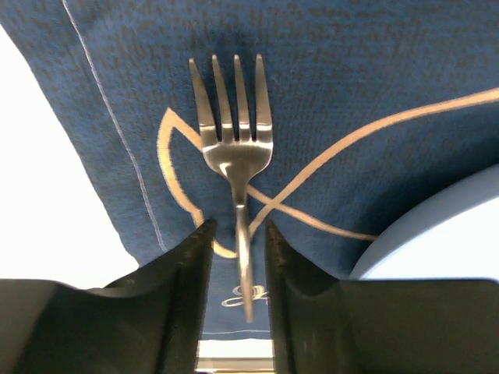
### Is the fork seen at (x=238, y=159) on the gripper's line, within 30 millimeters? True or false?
False.

